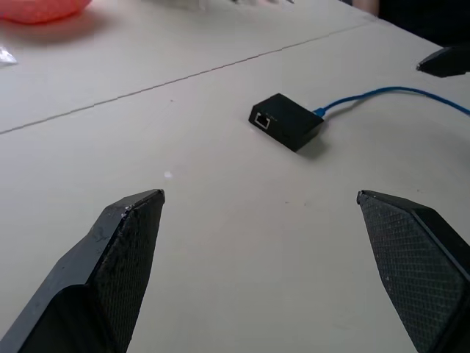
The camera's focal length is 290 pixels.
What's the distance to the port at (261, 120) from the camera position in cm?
27.0 centimeters
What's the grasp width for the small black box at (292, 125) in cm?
5.9 centimeters
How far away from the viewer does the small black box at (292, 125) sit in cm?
26.1 centimeters
